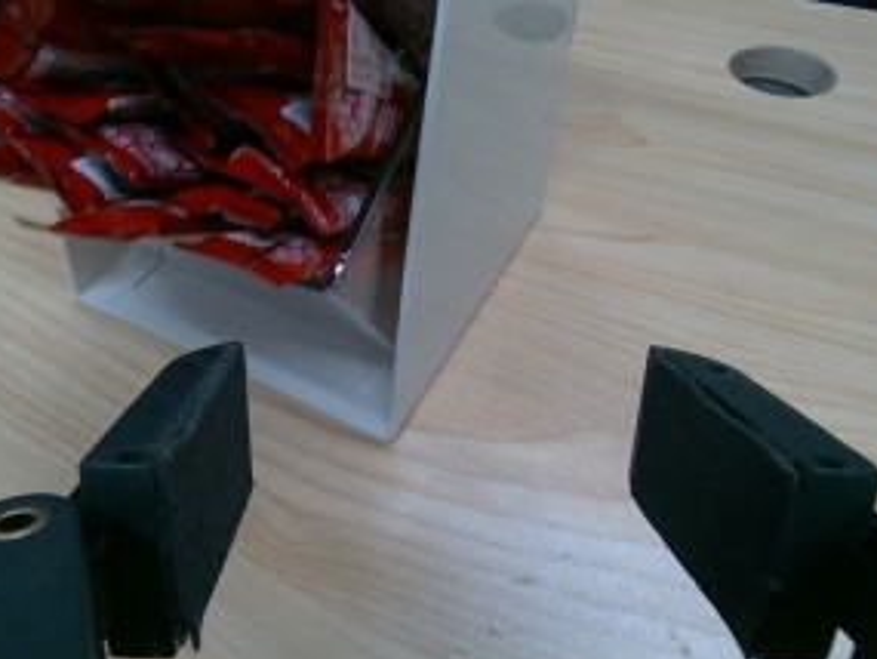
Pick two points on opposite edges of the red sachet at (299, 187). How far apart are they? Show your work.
Physical span ≈ 2.7 cm
Endpoints: (234, 154), (355, 215)
Span in pixels = √((355 - 234)² + (215 - 154)²) = 136 px
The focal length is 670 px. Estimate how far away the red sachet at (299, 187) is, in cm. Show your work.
Distance from the camera = focal length · physical span / span in pixels = 670 · 2.7 / 136 = 13.3 cm
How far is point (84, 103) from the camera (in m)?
0.14
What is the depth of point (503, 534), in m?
0.19
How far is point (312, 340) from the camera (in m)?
0.23
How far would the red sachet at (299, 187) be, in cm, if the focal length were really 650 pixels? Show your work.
Distance from the camera = focal length · physical span / span in pixels = 650 · 2.7 / 136 = 12.9 cm
